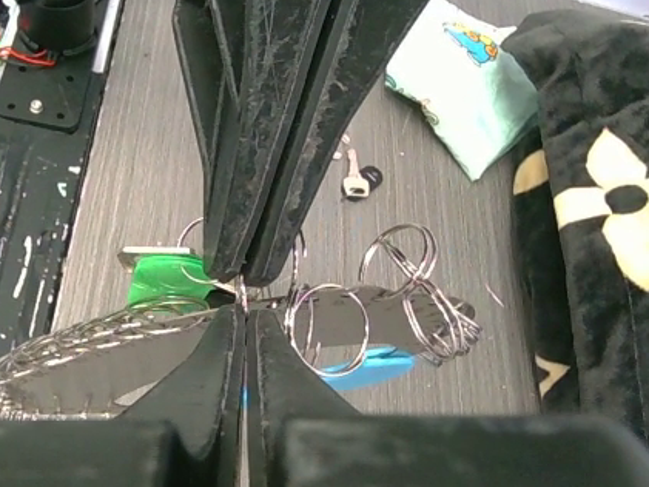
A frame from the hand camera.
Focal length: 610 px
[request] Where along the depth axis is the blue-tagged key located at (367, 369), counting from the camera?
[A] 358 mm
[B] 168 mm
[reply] [B]
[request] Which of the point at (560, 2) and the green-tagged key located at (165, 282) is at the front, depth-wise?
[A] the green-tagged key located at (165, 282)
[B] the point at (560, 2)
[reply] [A]
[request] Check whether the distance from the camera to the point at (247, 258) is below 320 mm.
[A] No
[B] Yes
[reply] [B]
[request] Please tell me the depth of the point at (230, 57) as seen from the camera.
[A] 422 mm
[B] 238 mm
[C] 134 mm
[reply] [C]
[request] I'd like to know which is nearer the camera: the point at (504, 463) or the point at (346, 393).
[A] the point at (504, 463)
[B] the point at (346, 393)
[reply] [A]
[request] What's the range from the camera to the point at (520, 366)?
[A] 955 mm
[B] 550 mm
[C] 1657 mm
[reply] [B]
